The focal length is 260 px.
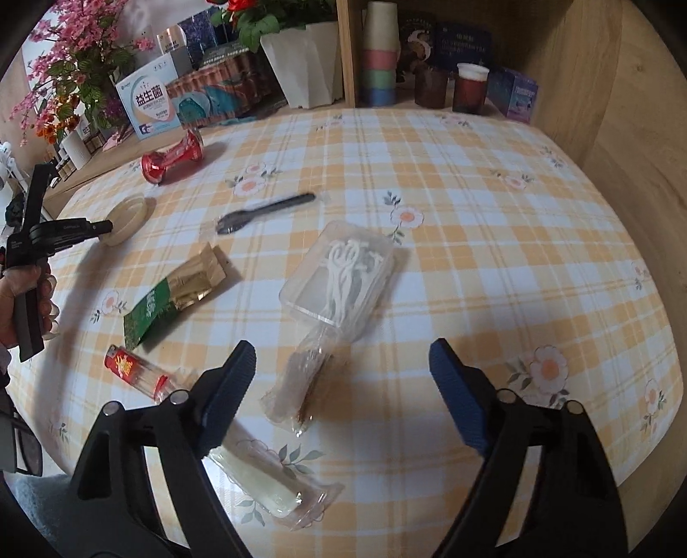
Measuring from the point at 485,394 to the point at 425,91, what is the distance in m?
0.563

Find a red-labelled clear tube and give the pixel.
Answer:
(138, 374)

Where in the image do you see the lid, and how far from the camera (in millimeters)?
(127, 219), 279 millimeters

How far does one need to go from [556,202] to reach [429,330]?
254mm

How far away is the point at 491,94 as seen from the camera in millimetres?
489

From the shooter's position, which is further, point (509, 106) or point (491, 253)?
point (509, 106)

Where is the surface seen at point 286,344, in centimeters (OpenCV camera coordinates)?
(-3.9, 4.7, 17.3)

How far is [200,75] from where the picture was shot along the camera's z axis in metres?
0.380

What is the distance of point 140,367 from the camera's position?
0.156 meters

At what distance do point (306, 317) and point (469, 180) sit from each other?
23.2cm

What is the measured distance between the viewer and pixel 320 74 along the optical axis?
40.8 centimetres

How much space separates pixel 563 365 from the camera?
0.141m

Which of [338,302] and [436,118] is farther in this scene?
[436,118]

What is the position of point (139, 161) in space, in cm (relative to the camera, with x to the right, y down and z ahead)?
(-44.2, -24.6, 40.4)

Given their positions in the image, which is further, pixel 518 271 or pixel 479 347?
pixel 518 271

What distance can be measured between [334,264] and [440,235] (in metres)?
0.097

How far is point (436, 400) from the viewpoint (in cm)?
14.4

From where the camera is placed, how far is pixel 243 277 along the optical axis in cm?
20.6

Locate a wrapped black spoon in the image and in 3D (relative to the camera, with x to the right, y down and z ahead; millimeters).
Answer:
(239, 219), at (-104, -55, 244)

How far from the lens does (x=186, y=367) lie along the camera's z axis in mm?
163
